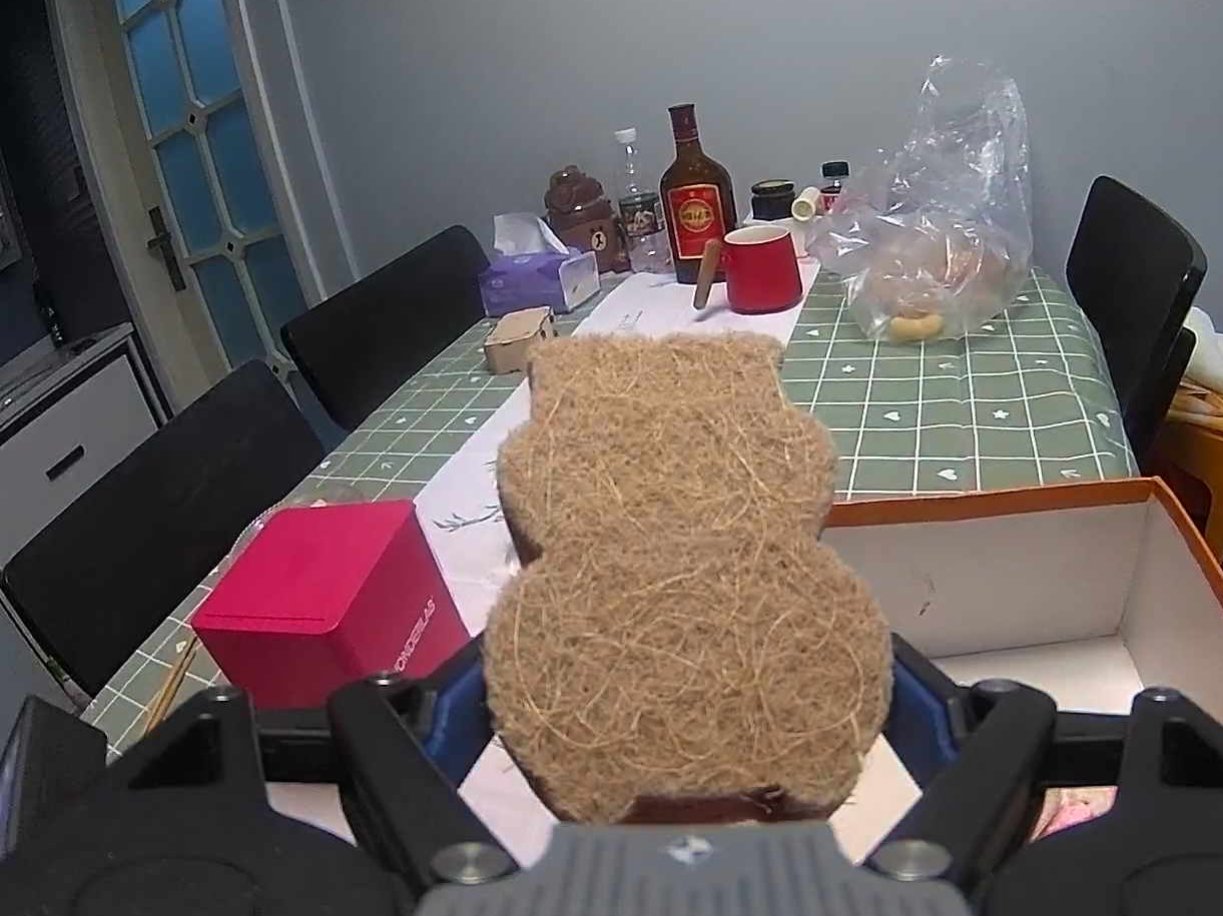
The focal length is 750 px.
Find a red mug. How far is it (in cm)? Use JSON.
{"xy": [761, 269], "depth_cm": 87.5}
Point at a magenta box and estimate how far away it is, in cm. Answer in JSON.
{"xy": [336, 595], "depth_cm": 36.3}
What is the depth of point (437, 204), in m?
1.27
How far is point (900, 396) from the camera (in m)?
0.68
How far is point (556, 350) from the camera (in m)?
0.16
